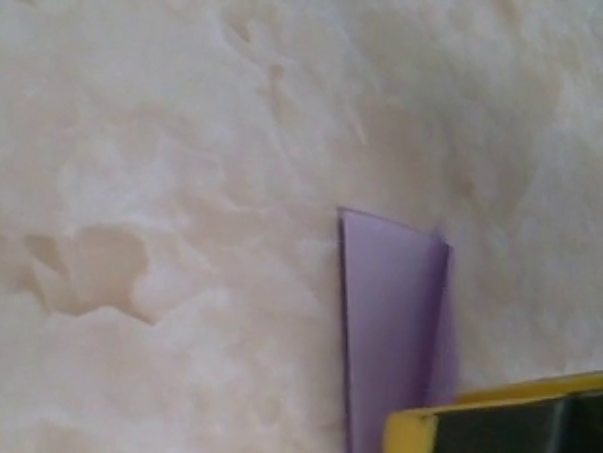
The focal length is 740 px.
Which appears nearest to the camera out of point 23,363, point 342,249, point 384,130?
point 23,363

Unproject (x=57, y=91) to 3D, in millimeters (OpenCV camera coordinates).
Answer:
(-67, -37, 200)

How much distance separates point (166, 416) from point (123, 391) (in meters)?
0.017

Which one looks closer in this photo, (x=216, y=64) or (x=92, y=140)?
(x=92, y=140)

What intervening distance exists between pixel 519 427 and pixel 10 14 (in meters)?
0.178

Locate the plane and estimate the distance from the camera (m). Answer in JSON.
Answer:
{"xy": [399, 331], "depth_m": 0.305}

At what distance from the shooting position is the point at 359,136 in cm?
30.8

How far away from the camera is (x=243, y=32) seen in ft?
0.871

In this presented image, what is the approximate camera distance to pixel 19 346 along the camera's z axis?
6.93 inches

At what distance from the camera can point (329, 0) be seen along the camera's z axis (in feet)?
1.016

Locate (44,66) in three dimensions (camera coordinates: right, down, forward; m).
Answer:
(-0.070, -0.044, 0.199)

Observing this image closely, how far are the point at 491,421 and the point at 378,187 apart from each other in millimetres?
123

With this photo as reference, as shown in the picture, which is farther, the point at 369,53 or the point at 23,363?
the point at 369,53

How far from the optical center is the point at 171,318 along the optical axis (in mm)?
216

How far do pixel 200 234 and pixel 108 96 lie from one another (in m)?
0.050

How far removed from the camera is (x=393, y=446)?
0.805 feet

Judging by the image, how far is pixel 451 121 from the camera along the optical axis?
1.211 ft

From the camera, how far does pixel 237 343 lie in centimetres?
23.5
